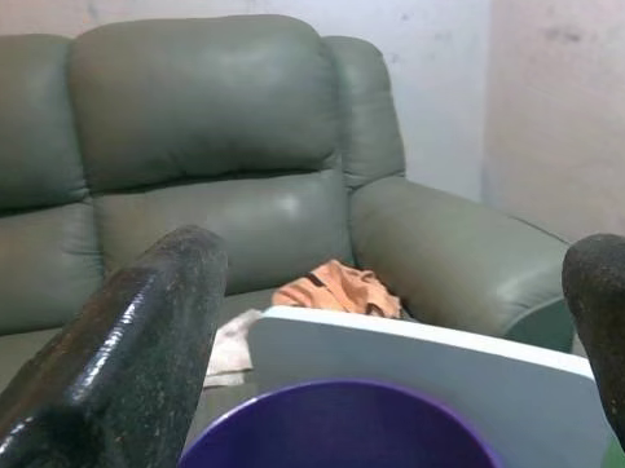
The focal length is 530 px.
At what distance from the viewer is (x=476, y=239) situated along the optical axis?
881mm

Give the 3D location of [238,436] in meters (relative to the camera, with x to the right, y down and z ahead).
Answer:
(-0.072, 0.198, 0.522)

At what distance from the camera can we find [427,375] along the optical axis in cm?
52.0

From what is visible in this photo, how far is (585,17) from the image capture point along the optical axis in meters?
1.094

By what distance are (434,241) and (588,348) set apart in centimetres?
85.2

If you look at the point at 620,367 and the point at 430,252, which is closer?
the point at 620,367

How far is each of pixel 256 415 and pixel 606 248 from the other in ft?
1.602

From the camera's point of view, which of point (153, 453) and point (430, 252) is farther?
point (430, 252)

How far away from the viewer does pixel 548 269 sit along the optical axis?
79.0 cm

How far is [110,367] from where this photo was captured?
62 millimetres

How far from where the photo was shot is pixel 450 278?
849mm

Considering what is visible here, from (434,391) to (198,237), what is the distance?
0.476 meters

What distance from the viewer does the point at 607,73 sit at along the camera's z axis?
105.5 centimetres

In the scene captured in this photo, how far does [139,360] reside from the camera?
66 millimetres

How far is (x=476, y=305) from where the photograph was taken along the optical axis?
0.794 meters

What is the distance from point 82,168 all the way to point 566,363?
99.3 centimetres

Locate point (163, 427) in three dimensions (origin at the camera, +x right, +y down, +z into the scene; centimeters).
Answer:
(-2.1, 2.7, 7.5)

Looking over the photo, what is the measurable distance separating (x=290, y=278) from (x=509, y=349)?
69.1 centimetres

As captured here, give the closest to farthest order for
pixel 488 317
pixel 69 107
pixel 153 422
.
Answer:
pixel 153 422 → pixel 488 317 → pixel 69 107

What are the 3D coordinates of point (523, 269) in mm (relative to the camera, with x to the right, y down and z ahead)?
(329, 56, 799)

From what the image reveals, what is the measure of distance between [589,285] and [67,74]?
1198mm

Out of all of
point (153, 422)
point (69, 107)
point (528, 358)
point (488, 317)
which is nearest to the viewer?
point (153, 422)

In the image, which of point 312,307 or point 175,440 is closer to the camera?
point 175,440
